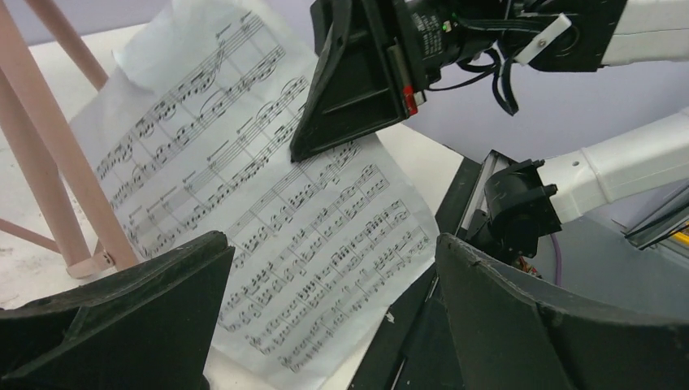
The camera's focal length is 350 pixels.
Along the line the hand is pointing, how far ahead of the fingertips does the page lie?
About 9.5 cm
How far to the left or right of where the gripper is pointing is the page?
Left: 9.6 cm
